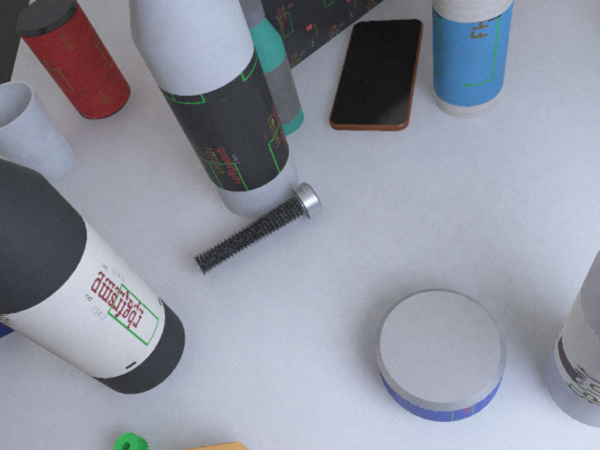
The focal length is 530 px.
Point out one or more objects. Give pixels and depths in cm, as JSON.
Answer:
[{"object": "bolt", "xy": [262, 227], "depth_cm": 45.4}, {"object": "cup", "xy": [24, 133], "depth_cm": 51.3}, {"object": "can", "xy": [441, 354], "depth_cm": 34.8}, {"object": "phone", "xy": [378, 76], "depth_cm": 54.4}]

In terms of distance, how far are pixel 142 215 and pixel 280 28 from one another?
235 millimetres

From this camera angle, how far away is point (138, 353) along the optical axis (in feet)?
1.237

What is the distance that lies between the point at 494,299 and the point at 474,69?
0.639ft

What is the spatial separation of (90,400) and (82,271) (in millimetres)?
164

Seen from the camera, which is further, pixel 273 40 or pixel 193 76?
pixel 273 40

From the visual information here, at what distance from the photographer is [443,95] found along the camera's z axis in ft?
1.612

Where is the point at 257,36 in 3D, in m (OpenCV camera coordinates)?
(-0.036, -0.159, 0.450)

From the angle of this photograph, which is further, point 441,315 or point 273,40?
point 273,40

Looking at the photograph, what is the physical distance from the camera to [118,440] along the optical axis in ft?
1.253

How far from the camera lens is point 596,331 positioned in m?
0.255

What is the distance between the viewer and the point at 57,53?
536mm

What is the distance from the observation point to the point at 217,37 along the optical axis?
1.114 ft

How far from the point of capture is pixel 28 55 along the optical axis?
724 mm

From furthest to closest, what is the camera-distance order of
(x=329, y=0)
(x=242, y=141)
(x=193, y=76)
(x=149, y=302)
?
(x=329, y=0) > (x=242, y=141) > (x=149, y=302) > (x=193, y=76)

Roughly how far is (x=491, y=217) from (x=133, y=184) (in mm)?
345

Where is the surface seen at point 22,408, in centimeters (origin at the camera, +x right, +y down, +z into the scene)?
(-22.4, 14.7, 43.1)

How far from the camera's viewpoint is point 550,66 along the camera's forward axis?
513mm
